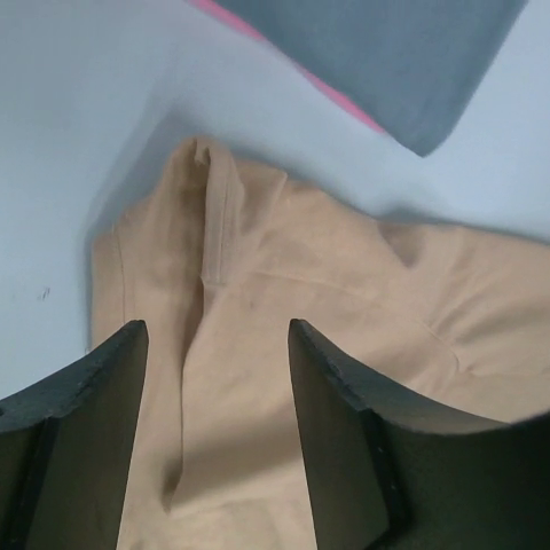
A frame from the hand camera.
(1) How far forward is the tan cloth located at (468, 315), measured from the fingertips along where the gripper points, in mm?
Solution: 88 millimeters.
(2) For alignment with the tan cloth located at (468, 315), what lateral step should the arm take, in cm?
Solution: Right by 16.7 centimeters.
